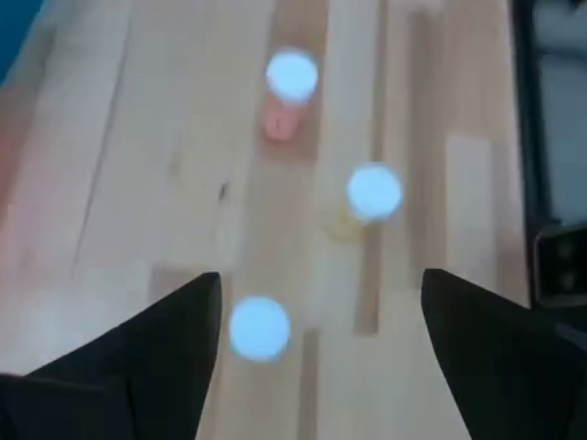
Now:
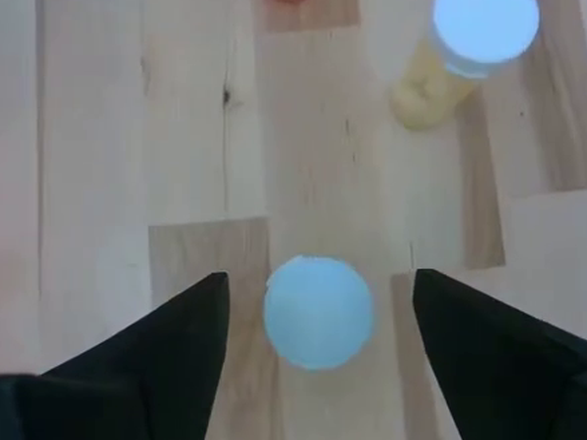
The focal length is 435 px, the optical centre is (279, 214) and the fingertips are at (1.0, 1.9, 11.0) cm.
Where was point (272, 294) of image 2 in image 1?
[232, 319]
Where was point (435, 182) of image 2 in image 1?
[342, 274]
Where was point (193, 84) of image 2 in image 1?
[203, 180]
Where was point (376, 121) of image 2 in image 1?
[314, 228]
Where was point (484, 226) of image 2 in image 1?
[369, 307]
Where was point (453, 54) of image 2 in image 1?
[355, 207]
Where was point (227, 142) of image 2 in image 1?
[218, 221]
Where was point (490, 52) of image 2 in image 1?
[373, 211]
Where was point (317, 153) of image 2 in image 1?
[274, 240]
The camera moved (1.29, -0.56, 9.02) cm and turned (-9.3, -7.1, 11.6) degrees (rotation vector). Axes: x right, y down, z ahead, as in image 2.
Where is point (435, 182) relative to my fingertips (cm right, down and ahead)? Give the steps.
Match in image 1: (342, 274)
Lens distortion: small
With the camera's turn undone = (342, 274) rotated by (9.3, 7.1, -11.6) degrees = (401, 184)
Disparity in x = 401 - 435 = -34 px
Pixels from centre = 401 - 279 = 122 px
Depth = (focal length · move right - pixels from centre · move ahead) / disparity = (435 · 1.29 - 122 · 9.02) / (-34) = (561.15 - 1100.44) / (-34) = -539.29 / (-34) = 15.9 cm
Right of the camera = (x - centre x) · depth / focal length = (435 - 279) · 15.9 / 435 = 5.7 cm
Down from the camera = (y - centre y) · depth / focal length = (182 - 214) · 15.9 / 435 = -1.2 cm
Offset = (right, down, depth) - fingertips = (5.7, -1.2, 15.9) - (1.0, 1.9, 11.0) = (4.7, -3.1, 4.9) cm
Between the fingers? no
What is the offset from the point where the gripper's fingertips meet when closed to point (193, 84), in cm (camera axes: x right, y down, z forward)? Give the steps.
Match in image 1: (203, 180)
Lens distortion: small
With the camera's turn undone = (203, 180) rotated by (9.3, 7.1, -11.6) degrees = (244, 120)
Disparity in x = 244 - 193 = 51 px
Pixels from centre = 244 - 279 = -35 px
Depth = (focal length · move right - pixels from centre · move ahead) / disparity = (435 · 1.29 - (-35) · 9.02) / 51 = (561.15 - (-315.7)) / 51 = 876.85 / 51 = 17.2 cm
Right of the camera = (x - centre x) · depth / focal length = (193 - 279) · 17.2 / 435 = -3.4 cm
Down from the camera = (y - centre y) · depth / focal length = (84 - 214) · 17.2 / 435 = -5.1 cm
Offset = (right, down, depth) - fingertips = (-3.4, -5.1, 17.2) - (1.0, 1.9, 11.0) = (-4.4, -7.0, 6.2) cm
Between the fingers? no
